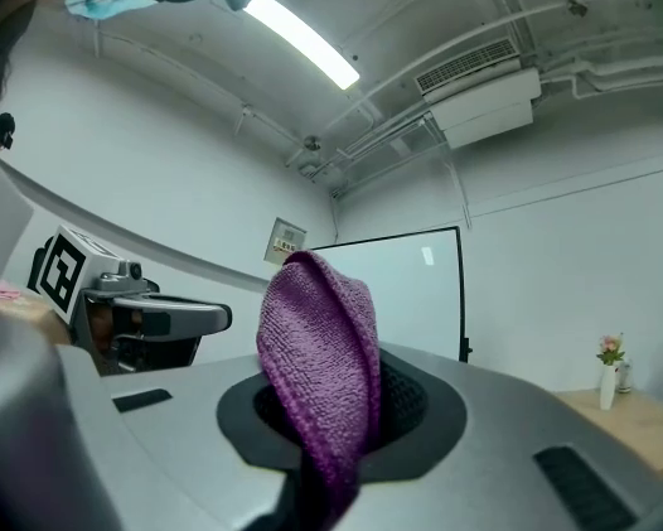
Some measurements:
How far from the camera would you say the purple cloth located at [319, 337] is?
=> It's about 7.2cm away.
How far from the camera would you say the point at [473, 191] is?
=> It's about 141.0cm away.
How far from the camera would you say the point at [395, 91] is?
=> It's about 148.4cm away.
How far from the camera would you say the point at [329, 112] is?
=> It's about 176.7cm away.
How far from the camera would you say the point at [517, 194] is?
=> It's about 108.2cm away.
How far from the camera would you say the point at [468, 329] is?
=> It's about 121.8cm away.
